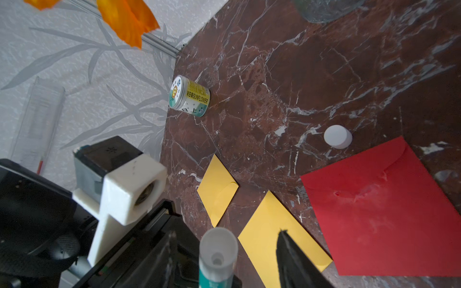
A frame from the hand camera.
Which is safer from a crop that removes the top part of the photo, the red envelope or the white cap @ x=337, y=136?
the red envelope

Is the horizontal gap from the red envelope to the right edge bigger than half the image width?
no

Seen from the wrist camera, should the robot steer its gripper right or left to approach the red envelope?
right

